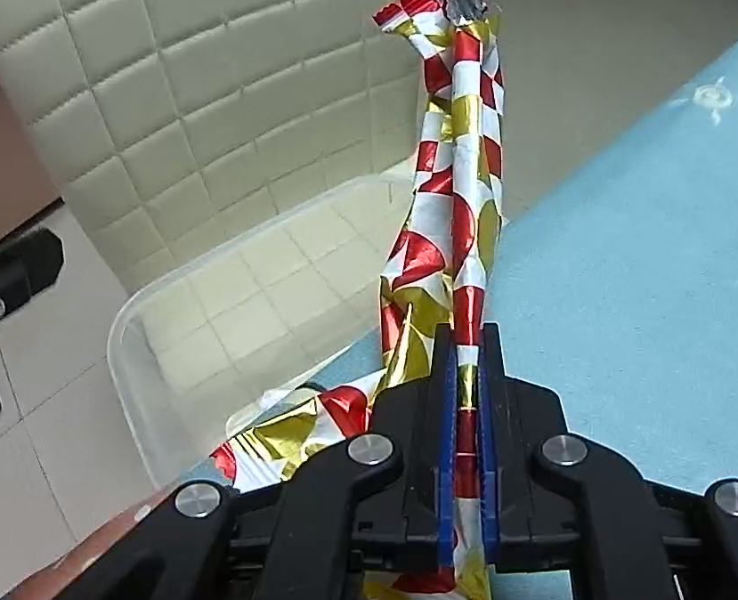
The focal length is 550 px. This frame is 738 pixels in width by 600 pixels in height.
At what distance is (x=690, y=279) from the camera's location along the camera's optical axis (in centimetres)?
17.5

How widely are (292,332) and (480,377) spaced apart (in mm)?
438

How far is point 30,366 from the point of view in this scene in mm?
1060

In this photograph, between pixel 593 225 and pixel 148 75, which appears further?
pixel 148 75

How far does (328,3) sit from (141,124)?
0.645ft

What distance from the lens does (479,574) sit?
10.0 centimetres

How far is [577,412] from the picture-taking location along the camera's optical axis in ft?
0.511

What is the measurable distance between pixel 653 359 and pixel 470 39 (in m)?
0.116

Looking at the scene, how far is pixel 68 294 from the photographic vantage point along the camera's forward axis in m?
1.158

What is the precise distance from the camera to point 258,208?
22.72 inches

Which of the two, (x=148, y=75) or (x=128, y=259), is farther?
(x=128, y=259)

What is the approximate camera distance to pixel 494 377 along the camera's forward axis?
99 mm

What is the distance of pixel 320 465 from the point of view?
81 millimetres

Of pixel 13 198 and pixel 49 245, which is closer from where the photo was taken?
pixel 49 245

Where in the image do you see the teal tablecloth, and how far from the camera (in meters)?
[733,266], 0.176 meters

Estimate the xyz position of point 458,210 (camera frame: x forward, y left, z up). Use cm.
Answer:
(12.6, -2.1, 2.1)

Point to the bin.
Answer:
[173, 302]

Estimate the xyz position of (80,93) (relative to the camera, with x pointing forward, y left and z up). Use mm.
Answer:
(369, 235, 149)

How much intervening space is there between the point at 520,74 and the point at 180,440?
1432 millimetres
